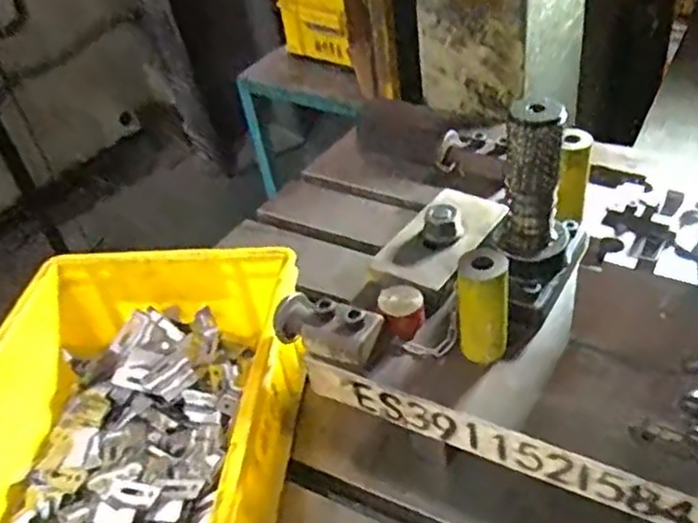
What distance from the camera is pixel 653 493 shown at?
18.51 inches

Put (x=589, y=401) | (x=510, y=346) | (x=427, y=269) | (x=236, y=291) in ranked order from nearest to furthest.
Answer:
(x=589, y=401)
(x=510, y=346)
(x=427, y=269)
(x=236, y=291)

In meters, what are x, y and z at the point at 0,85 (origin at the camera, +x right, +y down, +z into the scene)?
(-1.146, -0.580, 2.651)

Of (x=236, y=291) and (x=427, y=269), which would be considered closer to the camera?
(x=427, y=269)

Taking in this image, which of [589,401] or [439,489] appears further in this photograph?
[439,489]

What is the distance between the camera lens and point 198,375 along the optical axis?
74.0 centimetres

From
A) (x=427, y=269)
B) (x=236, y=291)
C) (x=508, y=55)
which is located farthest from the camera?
(x=508, y=55)

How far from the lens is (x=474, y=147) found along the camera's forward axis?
79.9cm

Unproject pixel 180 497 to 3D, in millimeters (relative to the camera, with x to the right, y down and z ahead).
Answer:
(-140, 204, 612)

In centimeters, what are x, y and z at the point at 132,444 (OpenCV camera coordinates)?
(-20.5, 18.1, 71.0)

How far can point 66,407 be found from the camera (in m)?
0.756

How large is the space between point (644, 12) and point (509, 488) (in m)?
1.555

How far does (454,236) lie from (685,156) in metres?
0.740

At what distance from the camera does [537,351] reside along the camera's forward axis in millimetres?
582

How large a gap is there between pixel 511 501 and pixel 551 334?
159mm

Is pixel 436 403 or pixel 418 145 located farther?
pixel 418 145

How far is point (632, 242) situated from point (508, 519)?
0.276m

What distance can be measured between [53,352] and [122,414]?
0.300 ft

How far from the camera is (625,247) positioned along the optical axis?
20.60 inches

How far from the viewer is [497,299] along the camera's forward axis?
0.545 meters

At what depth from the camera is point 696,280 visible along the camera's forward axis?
49.4 centimetres

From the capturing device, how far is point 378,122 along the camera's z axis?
1.095m

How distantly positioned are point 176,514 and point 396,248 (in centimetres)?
30.6
